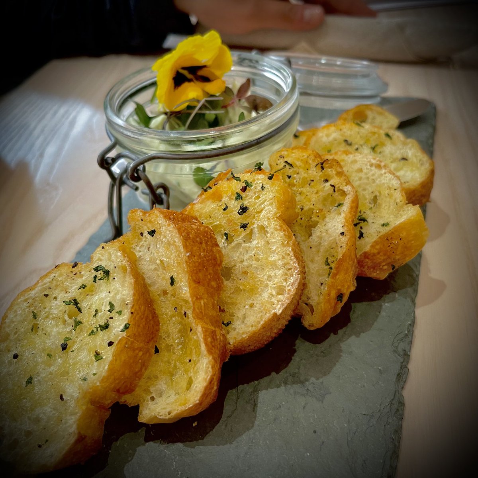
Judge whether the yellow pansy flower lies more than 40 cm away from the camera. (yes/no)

No

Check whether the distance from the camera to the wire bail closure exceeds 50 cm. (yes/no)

No

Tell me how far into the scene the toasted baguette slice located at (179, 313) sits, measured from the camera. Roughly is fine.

22 cm

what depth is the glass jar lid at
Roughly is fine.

39 cm

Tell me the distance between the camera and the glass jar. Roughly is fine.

25 cm

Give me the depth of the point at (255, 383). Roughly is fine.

23 cm

